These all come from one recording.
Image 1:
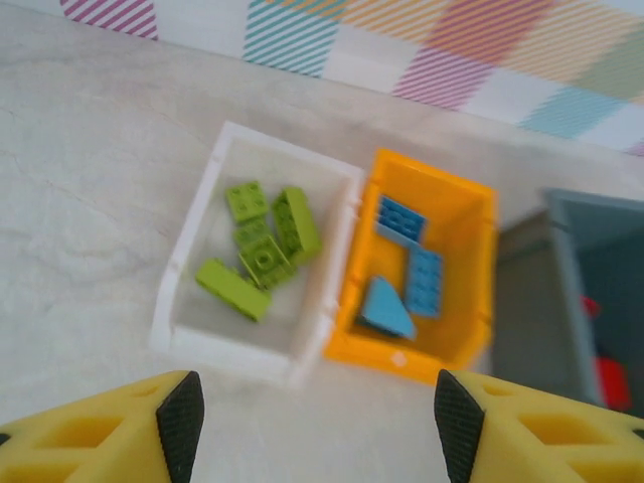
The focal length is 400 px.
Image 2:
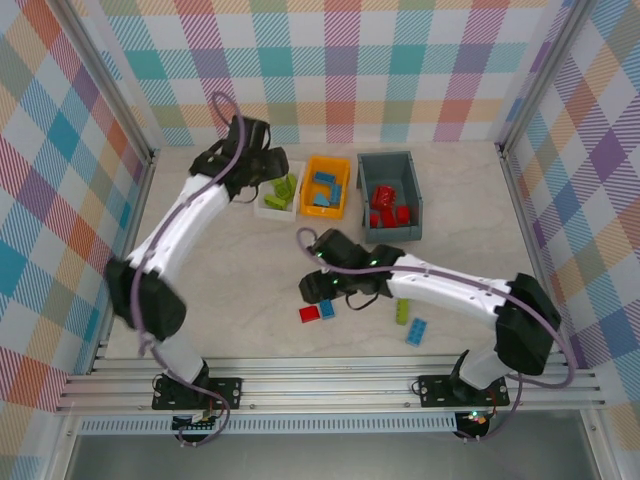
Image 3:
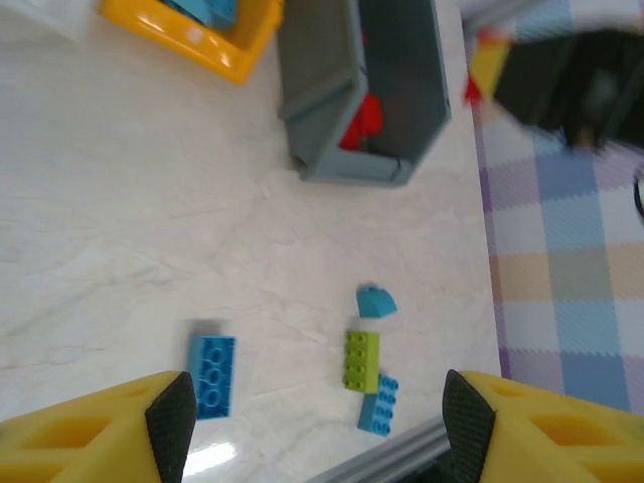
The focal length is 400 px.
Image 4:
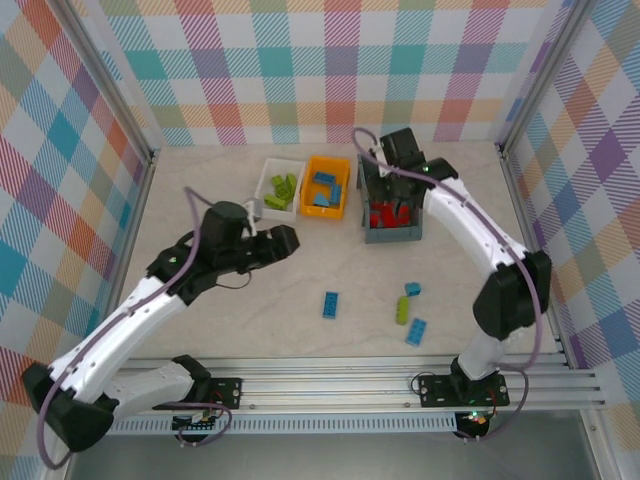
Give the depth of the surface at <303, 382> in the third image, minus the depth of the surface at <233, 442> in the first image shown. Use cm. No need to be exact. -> 9 centimetres
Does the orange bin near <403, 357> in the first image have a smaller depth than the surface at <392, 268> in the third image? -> yes
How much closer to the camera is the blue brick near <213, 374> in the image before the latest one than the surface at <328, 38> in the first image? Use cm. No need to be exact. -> 8 centimetres
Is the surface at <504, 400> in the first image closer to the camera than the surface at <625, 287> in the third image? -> yes
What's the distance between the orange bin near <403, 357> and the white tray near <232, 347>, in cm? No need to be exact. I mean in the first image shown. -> about 14 centimetres
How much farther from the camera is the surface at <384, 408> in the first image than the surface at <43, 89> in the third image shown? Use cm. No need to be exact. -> 7 centimetres
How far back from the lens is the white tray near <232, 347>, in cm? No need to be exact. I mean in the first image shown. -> about 29 centimetres
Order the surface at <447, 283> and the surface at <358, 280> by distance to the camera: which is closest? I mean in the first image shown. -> the surface at <358, 280>
